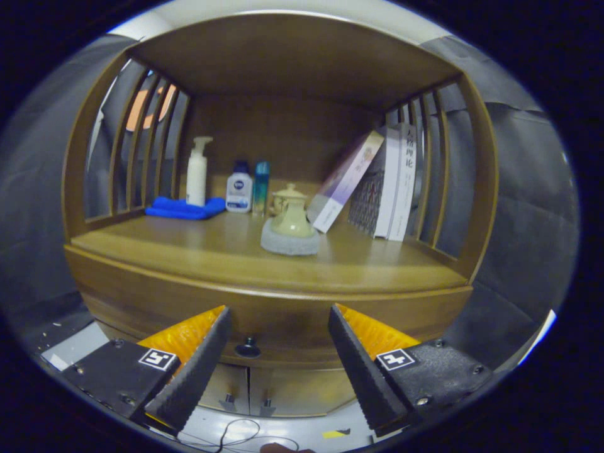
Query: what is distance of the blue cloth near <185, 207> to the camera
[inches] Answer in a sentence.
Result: From the viewpoint of this photo, the blue cloth near <185, 207> is 13.5 in away.
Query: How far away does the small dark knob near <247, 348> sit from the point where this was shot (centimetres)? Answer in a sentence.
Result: The small dark knob near <247, 348> sits 15.1 cm from the camera.
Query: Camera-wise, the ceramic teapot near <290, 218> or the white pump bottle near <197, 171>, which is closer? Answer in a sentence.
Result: Between the ceramic teapot near <290, 218> and the white pump bottle near <197, 171>, the one that comes first in depth is the ceramic teapot.
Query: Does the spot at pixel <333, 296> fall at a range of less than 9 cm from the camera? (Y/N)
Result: N
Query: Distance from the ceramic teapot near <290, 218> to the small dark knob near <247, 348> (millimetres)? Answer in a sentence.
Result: The distance of the small dark knob near <247, 348> from the ceramic teapot near <290, 218> is about 170 mm.
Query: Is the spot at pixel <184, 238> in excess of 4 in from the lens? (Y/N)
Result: Y
